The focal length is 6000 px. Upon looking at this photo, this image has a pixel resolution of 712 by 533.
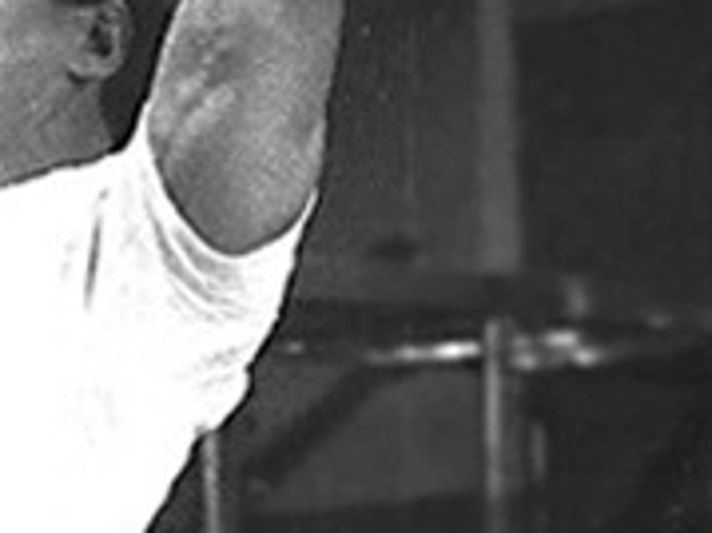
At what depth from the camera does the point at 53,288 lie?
404cm

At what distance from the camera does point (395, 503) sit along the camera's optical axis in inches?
177

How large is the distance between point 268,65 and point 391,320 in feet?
1.89

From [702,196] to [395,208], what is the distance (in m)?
0.25

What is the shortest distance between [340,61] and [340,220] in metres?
0.17

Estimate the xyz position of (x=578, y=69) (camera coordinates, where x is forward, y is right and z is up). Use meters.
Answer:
(4.50, 0.17, 0.15)

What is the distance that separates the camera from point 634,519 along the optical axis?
4425 millimetres

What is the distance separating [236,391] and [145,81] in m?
0.23

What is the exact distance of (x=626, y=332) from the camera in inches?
177

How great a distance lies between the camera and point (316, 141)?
398cm

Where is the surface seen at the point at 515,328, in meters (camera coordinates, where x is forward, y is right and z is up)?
(4.51, 0.12, -0.05)

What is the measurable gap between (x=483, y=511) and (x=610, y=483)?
4.0 inches

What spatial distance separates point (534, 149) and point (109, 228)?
584mm

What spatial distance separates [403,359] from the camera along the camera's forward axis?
4.46m

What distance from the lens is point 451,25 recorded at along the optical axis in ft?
14.7

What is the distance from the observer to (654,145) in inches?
178

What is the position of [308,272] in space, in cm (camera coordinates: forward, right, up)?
(436, -3, 0)

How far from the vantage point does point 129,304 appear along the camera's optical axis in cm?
402
